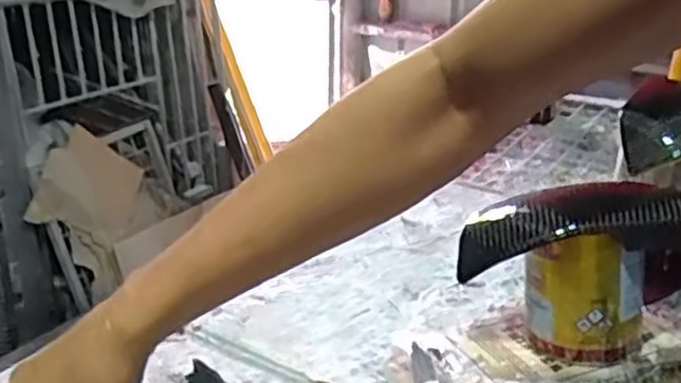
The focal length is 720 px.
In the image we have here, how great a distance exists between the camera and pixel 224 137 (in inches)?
87.12

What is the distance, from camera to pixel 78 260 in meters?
1.70

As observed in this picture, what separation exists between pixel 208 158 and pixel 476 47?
1860 mm

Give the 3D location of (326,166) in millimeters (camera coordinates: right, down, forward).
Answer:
(-8, -14, 396)

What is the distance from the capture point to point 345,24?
2910mm

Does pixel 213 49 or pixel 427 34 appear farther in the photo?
pixel 427 34

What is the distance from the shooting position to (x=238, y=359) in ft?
2.77

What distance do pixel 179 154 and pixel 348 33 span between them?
1060 mm

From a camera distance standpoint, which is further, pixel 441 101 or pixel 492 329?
pixel 492 329

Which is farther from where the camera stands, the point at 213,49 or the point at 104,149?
the point at 213,49

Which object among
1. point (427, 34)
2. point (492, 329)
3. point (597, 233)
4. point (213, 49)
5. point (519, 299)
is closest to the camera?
point (597, 233)

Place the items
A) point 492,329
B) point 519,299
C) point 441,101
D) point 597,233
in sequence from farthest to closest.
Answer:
1. point 519,299
2. point 492,329
3. point 597,233
4. point 441,101

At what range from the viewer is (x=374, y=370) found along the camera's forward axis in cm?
82.5

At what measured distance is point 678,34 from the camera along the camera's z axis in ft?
1.05

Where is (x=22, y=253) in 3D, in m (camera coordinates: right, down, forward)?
(-0.725, 0.141, 1.626)

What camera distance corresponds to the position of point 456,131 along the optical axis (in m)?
0.40

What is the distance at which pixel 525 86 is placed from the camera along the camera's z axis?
1.178 ft

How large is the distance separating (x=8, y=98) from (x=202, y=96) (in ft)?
1.94

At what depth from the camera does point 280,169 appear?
398 millimetres

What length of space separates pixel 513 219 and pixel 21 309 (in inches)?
54.96

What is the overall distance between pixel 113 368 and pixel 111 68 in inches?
70.51

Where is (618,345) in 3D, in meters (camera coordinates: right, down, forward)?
(0.244, 0.135, 0.638)

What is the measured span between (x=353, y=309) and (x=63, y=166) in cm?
103.7
